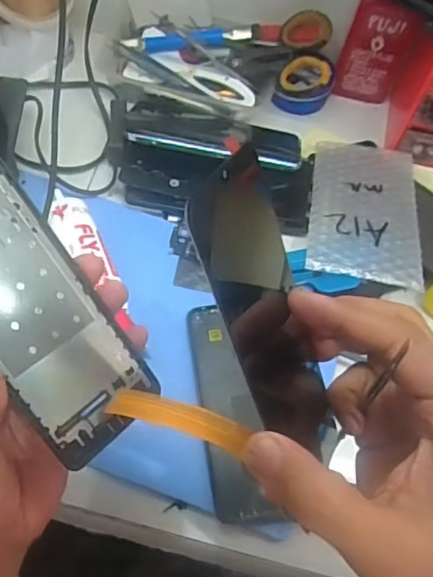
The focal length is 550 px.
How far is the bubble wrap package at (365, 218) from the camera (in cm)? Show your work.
Edge pixels: (362, 145), (362, 280)
Real span ~ 11.5 cm
Apparent span = 280 - 145 = 135 px
Depth = focal length * real span / apparent span = 550 * 11.5 / 135 = 46.9 cm
